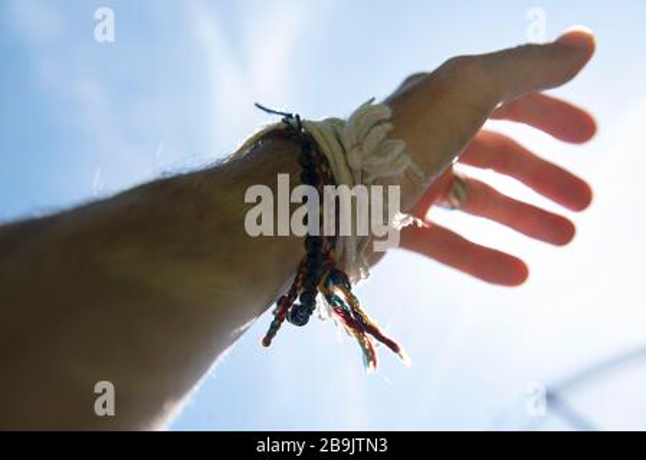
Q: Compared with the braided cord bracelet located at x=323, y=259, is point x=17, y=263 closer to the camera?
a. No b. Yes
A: b.
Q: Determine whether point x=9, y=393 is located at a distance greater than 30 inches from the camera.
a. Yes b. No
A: b.
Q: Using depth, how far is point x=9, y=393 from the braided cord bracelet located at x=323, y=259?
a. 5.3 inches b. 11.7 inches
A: a.
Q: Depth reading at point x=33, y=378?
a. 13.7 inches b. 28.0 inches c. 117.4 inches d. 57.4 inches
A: a.
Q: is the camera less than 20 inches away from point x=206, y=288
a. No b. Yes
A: b.
